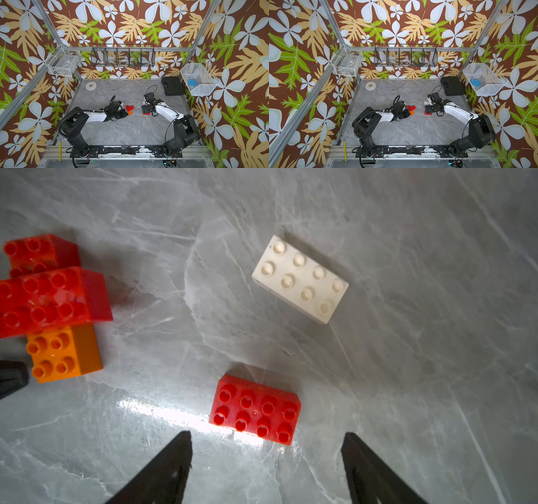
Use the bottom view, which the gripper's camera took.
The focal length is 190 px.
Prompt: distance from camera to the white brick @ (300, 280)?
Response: Looks like 5.3 in.

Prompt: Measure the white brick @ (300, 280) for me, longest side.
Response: Around 2.5 in, longest side.

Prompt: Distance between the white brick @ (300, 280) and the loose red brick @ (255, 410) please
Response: Straight line: 3.7 in.

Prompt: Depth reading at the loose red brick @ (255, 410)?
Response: It's 5.5 in away.

